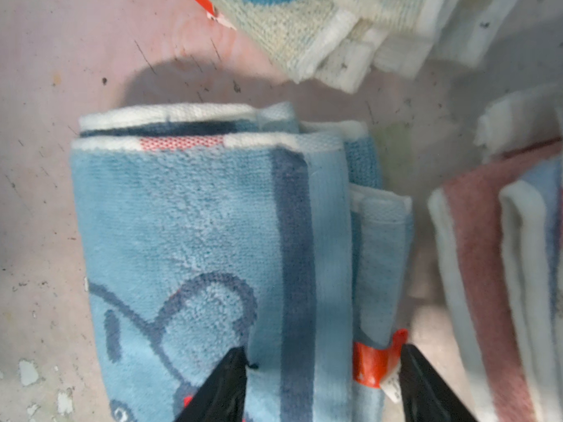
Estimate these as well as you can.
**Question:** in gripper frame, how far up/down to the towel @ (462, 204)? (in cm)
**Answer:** It's 4.7 cm up in the gripper's frame.

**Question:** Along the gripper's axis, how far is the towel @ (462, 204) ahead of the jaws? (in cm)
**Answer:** About 1.5 cm, forward only.

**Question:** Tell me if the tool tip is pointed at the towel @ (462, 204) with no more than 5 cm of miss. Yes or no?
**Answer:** no

